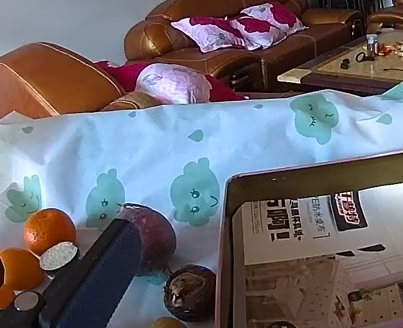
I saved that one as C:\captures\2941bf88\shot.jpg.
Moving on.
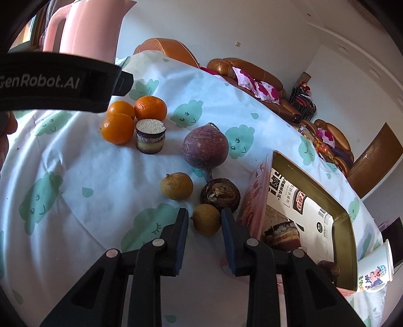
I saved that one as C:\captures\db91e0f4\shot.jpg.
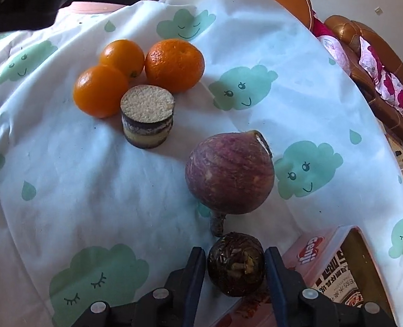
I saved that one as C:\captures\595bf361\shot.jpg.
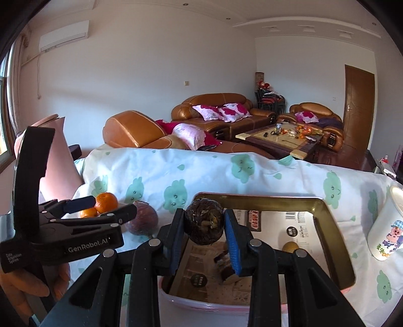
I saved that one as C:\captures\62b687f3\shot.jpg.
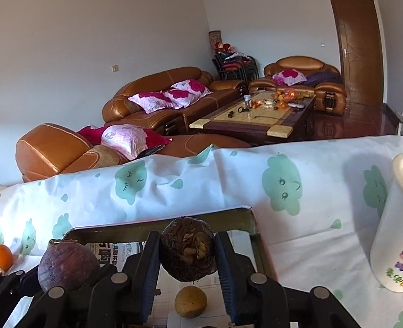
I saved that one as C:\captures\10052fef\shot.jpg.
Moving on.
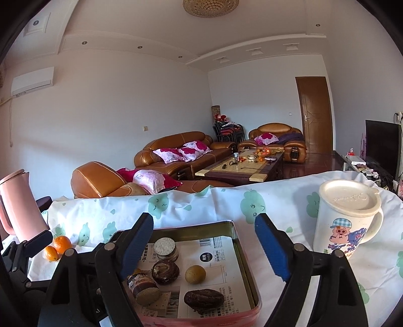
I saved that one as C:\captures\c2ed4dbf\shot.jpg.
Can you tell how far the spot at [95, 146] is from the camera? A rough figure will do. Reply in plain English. By my estimate, the spot at [95, 146] is 197 cm from the camera.
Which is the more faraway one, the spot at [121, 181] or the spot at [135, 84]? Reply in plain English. Seen from the camera, of the spot at [121, 181] and the spot at [135, 84] the further one is the spot at [135, 84].
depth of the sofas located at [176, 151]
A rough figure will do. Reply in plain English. From the lens, the sofas located at [176, 151] is about 261 cm away.
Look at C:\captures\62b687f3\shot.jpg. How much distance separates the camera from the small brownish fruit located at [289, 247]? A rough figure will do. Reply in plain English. The small brownish fruit located at [289, 247] sits 15 cm from the camera.
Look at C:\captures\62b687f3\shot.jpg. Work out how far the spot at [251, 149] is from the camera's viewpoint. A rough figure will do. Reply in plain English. The scene depth at the spot at [251, 149] is 142 cm.
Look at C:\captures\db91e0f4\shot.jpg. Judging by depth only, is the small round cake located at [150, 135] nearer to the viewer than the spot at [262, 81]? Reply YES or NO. YES
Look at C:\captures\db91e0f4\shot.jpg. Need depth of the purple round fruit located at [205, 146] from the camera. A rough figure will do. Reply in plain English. The photo places the purple round fruit located at [205, 146] at a depth of 15 cm.
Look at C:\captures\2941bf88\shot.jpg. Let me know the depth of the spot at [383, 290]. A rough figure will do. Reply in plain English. The spot at [383, 290] sits 20 cm from the camera.
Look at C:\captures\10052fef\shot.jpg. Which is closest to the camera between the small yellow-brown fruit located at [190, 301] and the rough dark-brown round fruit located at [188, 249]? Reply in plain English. Comparing the small yellow-brown fruit located at [190, 301] and the rough dark-brown round fruit located at [188, 249], the smaller distance from the camera belongs to the rough dark-brown round fruit.
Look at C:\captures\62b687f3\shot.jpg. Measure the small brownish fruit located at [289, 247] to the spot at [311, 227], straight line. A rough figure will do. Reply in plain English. Measured in 3D, the distance from the small brownish fruit located at [289, 247] to the spot at [311, 227] is 8 cm.
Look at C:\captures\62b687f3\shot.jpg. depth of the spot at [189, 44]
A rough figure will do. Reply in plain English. The z-distance from the camera to the spot at [189, 44] is 216 cm.
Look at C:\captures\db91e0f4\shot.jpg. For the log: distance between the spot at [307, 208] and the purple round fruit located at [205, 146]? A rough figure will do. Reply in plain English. The estimated distance from the purple round fruit located at [205, 146] to the spot at [307, 208] is 19 cm.
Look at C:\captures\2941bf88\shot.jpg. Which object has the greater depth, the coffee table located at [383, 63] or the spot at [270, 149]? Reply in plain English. Out of the coffee table located at [383, 63] and the spot at [270, 149], the one further from the camera is the coffee table located at [383, 63].
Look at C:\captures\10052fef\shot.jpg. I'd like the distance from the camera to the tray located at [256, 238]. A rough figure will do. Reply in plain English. The depth of the tray located at [256, 238] is 20 cm.
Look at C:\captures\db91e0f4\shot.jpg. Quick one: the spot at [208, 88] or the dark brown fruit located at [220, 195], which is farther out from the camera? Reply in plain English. Measured from the camera, the farther of the dark brown fruit located at [220, 195] and the spot at [208, 88] is the spot at [208, 88].
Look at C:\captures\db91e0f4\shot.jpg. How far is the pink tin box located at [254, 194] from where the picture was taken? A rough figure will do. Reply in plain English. Measured from the camera, the pink tin box located at [254, 194] is 15 cm away.
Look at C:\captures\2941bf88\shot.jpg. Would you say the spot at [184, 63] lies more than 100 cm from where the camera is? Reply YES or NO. YES
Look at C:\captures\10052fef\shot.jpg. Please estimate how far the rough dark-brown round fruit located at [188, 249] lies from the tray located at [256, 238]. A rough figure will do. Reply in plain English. The actual distance between the rough dark-brown round fruit located at [188, 249] and the tray located at [256, 238] is close to 12 cm.
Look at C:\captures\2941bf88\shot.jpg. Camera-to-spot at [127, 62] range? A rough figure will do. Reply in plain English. Measured from the camera, the spot at [127, 62] is 268 cm away.
